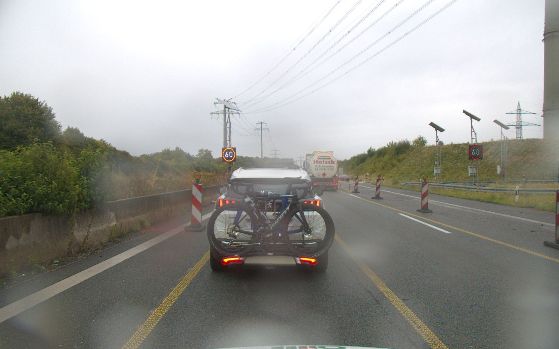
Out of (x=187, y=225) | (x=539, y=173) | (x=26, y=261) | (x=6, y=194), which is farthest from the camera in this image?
(x=539, y=173)

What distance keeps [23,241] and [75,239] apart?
1.47 m

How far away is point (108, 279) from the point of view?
267 inches

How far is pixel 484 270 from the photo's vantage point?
24.7 feet

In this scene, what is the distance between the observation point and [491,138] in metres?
74.3

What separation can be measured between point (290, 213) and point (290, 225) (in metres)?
0.18

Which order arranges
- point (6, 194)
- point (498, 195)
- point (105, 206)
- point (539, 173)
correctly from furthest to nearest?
point (539, 173)
point (498, 195)
point (105, 206)
point (6, 194)

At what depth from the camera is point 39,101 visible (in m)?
65.8

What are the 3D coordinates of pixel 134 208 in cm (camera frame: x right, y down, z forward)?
(-388, 90, 1223)

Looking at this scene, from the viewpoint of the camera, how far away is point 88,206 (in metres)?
9.06

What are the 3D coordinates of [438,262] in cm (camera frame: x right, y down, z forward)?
(268, 151, 820)

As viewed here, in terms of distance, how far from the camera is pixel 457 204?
915 inches

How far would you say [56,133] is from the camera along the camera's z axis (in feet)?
222

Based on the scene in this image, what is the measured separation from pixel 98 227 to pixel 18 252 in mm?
2888

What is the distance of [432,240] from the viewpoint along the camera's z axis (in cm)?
1081

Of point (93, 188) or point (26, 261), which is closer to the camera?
point (26, 261)

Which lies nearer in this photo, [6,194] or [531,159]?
[6,194]

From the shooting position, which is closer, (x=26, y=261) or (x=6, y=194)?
(x=26, y=261)

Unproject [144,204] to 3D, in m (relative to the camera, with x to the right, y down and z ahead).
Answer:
(-3.85, 0.87, 13.00)

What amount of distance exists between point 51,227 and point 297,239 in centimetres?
445

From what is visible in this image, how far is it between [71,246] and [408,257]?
6052 mm

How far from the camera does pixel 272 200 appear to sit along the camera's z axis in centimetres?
622

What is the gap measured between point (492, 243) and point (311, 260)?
620 cm
